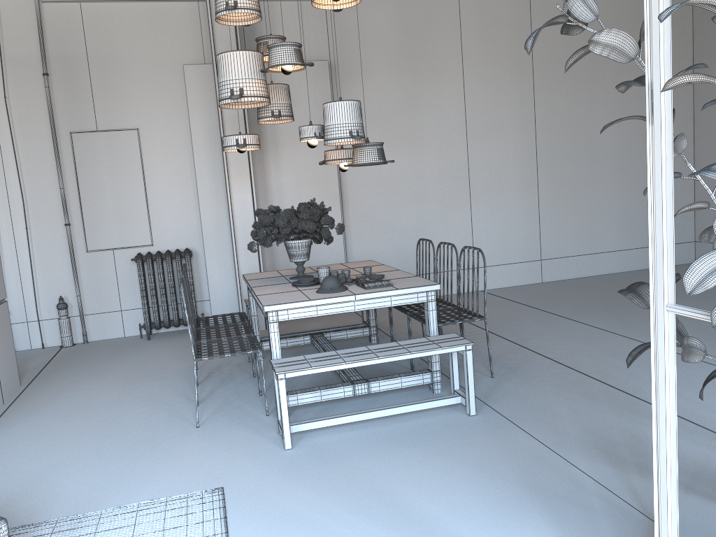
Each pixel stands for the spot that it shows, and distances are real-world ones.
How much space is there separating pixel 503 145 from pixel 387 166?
1622mm

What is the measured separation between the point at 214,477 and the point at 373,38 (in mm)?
5827

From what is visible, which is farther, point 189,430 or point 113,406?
point 113,406

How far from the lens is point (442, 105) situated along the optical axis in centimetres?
788

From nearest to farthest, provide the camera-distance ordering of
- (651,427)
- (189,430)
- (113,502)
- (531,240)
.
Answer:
(113,502) → (651,427) → (189,430) → (531,240)

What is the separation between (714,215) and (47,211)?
862 cm

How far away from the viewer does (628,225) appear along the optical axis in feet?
28.7

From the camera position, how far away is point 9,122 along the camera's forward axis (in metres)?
6.61

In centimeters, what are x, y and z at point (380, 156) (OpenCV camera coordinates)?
(18, -87, 485)

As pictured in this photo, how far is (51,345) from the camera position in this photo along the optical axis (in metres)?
7.01

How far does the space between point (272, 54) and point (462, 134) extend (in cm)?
401

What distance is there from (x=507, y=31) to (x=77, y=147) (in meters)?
5.43

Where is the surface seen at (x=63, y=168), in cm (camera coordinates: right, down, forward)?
(-325, -110, 684)

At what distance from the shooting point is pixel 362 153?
4.83 m

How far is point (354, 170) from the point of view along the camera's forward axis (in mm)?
7675

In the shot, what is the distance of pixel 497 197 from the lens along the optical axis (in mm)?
8204

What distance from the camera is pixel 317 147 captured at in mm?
7359

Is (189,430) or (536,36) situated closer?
(536,36)

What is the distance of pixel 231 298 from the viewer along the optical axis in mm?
7290

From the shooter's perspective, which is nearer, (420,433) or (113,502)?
(113,502)

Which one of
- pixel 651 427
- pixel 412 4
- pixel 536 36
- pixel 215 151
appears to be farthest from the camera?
pixel 412 4

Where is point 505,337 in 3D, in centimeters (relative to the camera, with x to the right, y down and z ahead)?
(138, 65, 581)

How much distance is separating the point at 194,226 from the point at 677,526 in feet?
20.9
